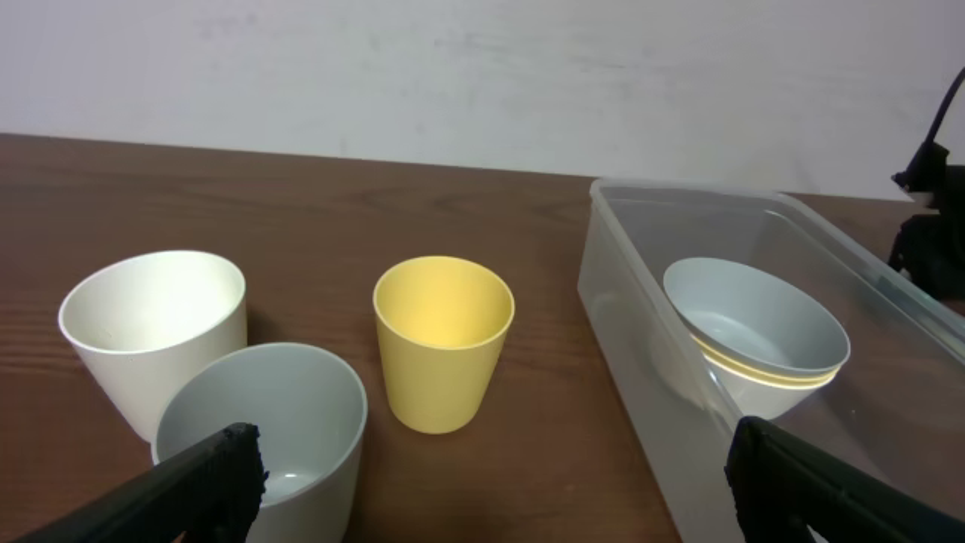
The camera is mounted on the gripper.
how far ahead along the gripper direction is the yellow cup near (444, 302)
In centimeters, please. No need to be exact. The forward distance from the fingertips along the approach axis to the yellow cup near (444, 302) is 19 centimeters.
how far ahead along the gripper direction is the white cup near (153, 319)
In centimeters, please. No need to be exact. The forward distance from the fingertips along the approach axis to the white cup near (153, 319) is 16 centimeters.
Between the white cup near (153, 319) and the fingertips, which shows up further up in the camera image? The white cup near (153, 319) is further up in the camera image.
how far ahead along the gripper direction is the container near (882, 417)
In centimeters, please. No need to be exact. The forward distance from the fingertips along the approach axis to the container near (882, 417) is 17 centimeters.
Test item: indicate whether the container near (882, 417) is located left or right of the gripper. To bring the tool in line with the container near (882, 417), nudge it right.
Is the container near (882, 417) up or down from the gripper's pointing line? In the gripper's own frame, the vertical direction toward the container near (882, 417) is down.
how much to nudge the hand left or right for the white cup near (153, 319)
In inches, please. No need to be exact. To line the gripper up with the white cup near (153, 319), it needs to move 7 inches left.
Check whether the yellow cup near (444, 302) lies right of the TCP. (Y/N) N
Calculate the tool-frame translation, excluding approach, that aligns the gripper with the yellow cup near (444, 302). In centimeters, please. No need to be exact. To line the gripper up with the yellow cup near (444, 302) in its own frame, it should move 3 centimeters left and 8 centimeters down.
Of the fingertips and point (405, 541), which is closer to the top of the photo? The fingertips are closer to the top edge than point (405, 541).
